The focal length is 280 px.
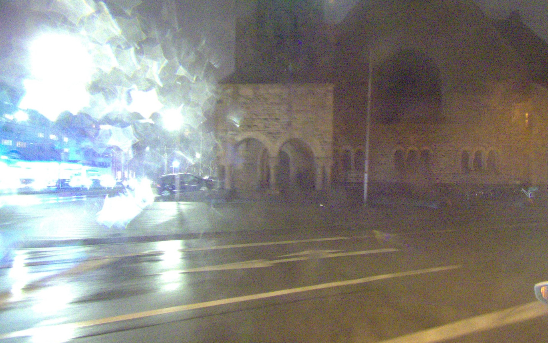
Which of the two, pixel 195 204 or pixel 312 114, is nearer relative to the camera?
pixel 195 204

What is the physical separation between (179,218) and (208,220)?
3.31ft

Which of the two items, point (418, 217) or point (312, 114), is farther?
point (312, 114)

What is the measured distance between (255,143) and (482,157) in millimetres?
18562

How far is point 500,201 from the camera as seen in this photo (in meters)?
17.9

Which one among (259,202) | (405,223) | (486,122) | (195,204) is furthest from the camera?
(486,122)

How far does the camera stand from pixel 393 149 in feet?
76.5

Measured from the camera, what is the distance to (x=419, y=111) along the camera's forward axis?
2385cm

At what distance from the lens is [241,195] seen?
1558cm

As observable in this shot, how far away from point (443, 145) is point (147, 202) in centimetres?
2235

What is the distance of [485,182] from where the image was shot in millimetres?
22605

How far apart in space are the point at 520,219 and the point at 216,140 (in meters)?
14.9

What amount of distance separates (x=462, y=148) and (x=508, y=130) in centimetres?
377

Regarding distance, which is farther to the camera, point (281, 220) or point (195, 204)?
point (195, 204)

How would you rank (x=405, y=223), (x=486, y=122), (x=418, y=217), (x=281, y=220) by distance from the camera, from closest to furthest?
(x=281, y=220)
(x=405, y=223)
(x=418, y=217)
(x=486, y=122)

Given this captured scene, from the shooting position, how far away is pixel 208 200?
14839mm

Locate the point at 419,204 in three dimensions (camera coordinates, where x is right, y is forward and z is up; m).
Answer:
(7.59, 14.85, -1.57)

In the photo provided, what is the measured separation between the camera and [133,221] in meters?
8.67

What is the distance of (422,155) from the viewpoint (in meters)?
23.5

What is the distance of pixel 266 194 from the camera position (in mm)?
15558

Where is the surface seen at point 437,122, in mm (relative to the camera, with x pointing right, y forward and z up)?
(13247, 23090, 4052)

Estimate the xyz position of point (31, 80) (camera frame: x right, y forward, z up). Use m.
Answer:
(-1.14, 1.31, 0.41)

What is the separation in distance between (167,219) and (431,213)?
1024 cm
